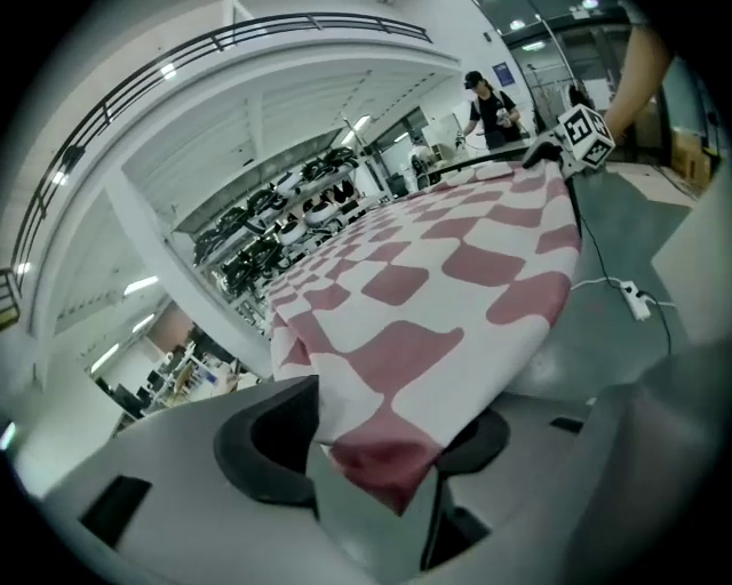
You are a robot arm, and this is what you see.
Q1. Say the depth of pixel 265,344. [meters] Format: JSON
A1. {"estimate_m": 1.458}

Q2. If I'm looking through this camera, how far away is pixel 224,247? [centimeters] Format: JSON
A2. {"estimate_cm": 113.9}

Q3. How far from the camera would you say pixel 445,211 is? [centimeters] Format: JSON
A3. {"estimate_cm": 31.6}

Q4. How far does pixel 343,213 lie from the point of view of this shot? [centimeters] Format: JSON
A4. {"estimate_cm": 166.9}

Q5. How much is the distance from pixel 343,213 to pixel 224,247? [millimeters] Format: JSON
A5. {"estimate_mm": 1136}

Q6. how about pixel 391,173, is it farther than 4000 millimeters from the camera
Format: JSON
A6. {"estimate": true}

